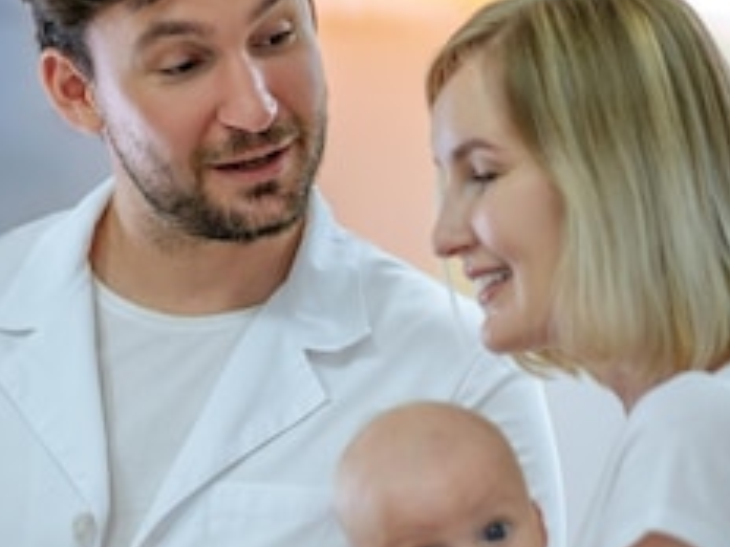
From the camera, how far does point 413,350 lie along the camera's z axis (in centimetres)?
222

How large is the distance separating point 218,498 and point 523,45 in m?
0.63

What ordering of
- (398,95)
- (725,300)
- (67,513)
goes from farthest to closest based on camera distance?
(398,95)
(67,513)
(725,300)

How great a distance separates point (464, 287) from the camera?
4.23 m

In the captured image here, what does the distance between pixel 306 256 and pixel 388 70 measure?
2247mm

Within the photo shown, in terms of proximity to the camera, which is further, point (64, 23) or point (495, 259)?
point (64, 23)

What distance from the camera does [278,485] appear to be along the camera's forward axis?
2.15 m

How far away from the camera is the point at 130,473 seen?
222cm

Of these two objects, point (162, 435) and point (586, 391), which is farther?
point (586, 391)

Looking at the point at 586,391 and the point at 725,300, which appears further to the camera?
the point at 586,391

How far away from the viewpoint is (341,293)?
2249mm

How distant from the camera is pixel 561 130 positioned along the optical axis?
5.38 ft

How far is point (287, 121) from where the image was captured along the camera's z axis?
221 cm

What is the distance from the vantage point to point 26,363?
89.4 inches

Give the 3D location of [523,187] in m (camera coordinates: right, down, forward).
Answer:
(0.10, -0.06, 1.66)

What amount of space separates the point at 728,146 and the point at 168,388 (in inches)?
30.0

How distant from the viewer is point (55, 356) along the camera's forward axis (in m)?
2.26

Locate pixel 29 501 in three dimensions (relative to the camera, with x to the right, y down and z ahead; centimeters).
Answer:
(-29, 20, 221)

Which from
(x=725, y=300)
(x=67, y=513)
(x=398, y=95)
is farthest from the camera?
(x=398, y=95)

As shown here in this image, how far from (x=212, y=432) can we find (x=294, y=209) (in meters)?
0.21

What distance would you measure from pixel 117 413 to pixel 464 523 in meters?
0.56

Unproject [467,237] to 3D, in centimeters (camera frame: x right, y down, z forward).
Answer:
(7, -2, 170)

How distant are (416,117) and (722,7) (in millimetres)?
822
